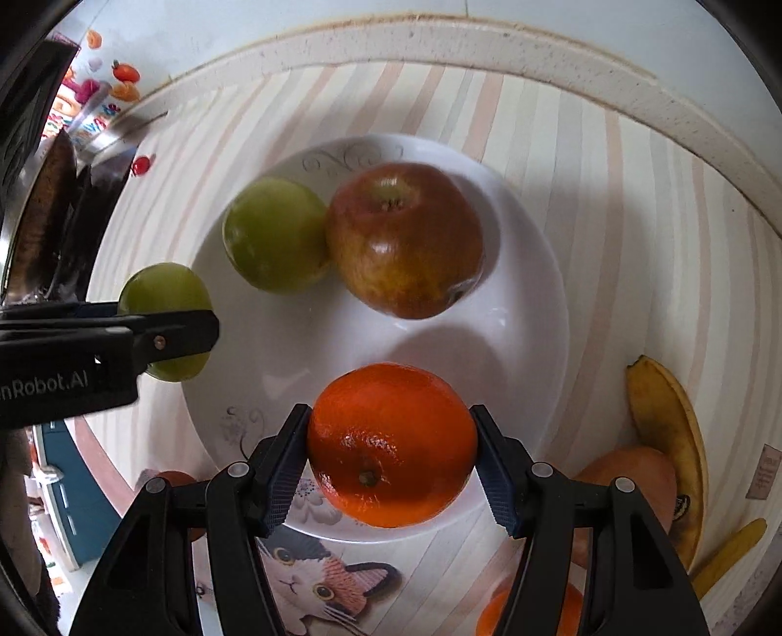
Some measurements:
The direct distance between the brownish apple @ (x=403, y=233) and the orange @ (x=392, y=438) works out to 0.063 meters.
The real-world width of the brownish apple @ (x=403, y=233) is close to 0.054 meters.
